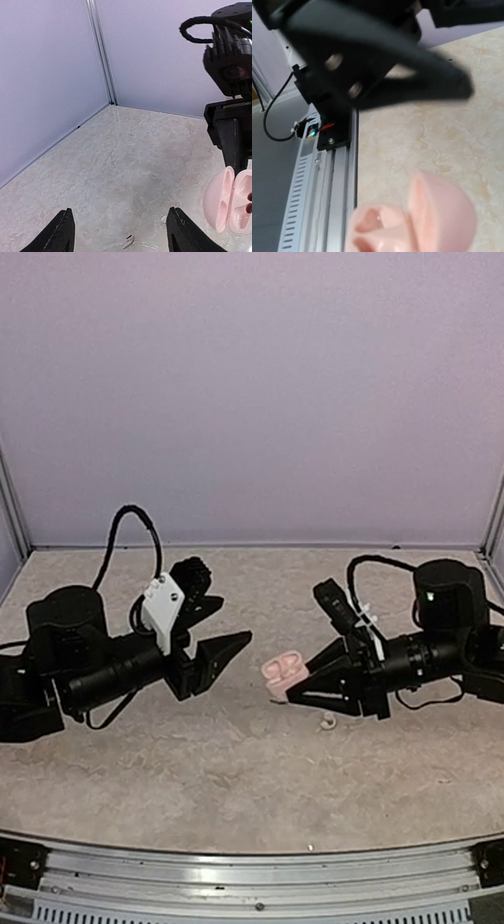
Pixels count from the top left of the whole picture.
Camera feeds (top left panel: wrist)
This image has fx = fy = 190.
Q1. Say whether the lid located at (216, 202) is left of the gripper.
[1] No
[2] Yes
A1. [1] No

Q2. Align with the case located at (235, 202): left or right?
[1] right
[2] left
A2. [1] right

Q3. How far ahead of the fingertips is the case located at (235, 202), measured along the gripper's pointing direction in inches?
A3. 0.2 in

Q4. remaining gripper advance to the lid located at (216, 202) in inches?
A4. 0.3 in

